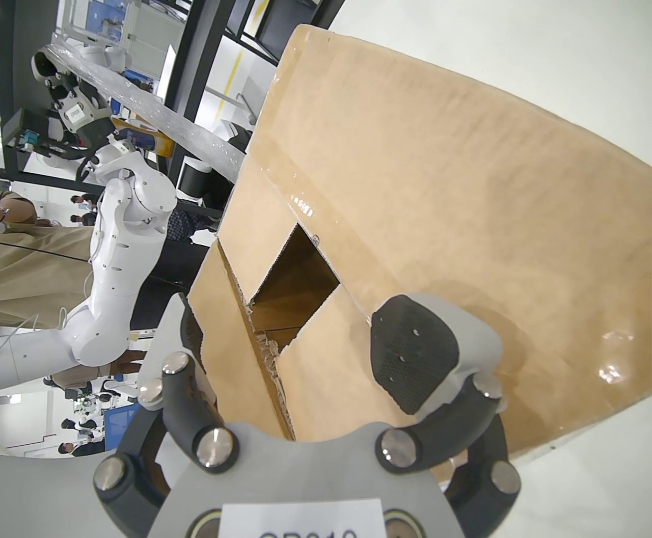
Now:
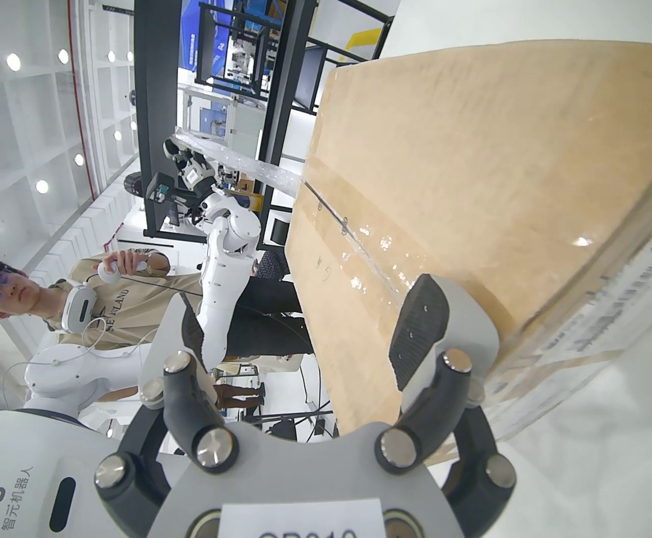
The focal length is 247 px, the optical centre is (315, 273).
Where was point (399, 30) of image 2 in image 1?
out of view
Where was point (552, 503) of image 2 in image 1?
hidden
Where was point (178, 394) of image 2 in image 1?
on the gripper
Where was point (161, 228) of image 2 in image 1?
[25, 167]
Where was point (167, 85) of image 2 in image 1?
out of view
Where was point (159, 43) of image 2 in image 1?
out of view
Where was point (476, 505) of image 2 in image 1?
on the gripper
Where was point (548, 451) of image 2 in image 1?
hidden
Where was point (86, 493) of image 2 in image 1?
out of view
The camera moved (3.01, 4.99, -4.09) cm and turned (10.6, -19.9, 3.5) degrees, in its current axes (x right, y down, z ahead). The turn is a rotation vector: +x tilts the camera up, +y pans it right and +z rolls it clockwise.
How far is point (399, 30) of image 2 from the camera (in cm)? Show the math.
Match in image 1: out of view, so can't triangulate
Estimated depth ≈ 39.3 cm
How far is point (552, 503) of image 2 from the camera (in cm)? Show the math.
Match in image 1: hidden, so can't triangulate
Estimated depth ≈ 17.2 cm
